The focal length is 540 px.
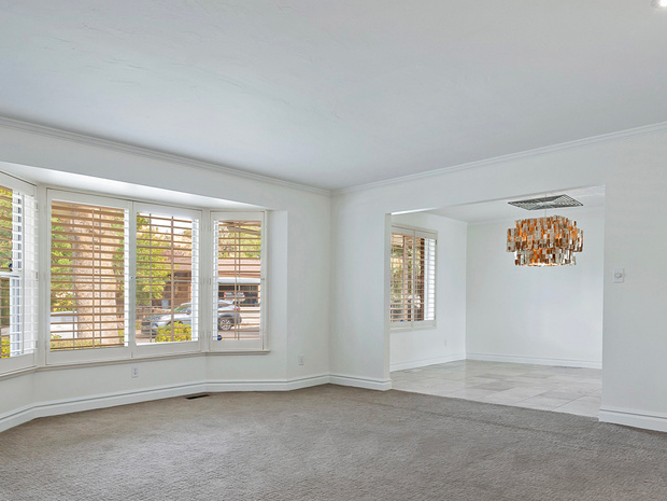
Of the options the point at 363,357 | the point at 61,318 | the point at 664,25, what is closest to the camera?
the point at 664,25

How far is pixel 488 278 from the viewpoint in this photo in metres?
10.1

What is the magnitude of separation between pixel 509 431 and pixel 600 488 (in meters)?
1.44

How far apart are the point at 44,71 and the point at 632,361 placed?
5165 mm

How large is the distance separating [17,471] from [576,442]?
4130mm

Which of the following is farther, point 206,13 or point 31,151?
point 31,151

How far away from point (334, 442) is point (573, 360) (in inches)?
246

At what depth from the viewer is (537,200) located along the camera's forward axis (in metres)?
7.61

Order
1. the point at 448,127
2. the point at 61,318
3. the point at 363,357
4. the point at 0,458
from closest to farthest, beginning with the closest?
the point at 0,458 < the point at 448,127 < the point at 61,318 < the point at 363,357

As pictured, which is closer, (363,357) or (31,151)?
(31,151)

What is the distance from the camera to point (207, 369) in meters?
6.74

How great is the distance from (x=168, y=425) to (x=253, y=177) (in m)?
3.06

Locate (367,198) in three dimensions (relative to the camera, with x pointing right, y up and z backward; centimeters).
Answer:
(46, 66, -718)

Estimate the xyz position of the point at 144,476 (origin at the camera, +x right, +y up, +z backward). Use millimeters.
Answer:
(-1237, -1494, -3540)

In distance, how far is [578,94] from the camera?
4.02 meters

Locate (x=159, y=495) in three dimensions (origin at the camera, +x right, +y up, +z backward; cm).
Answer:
(-103, -147, -320)

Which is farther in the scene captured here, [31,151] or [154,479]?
[31,151]

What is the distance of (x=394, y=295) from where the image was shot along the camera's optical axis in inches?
344

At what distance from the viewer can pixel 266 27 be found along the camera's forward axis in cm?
317

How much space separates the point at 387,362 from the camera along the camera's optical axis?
684 centimetres

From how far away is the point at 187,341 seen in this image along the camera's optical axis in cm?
664

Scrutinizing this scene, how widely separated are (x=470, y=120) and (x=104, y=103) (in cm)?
292

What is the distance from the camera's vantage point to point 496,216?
9.49 metres
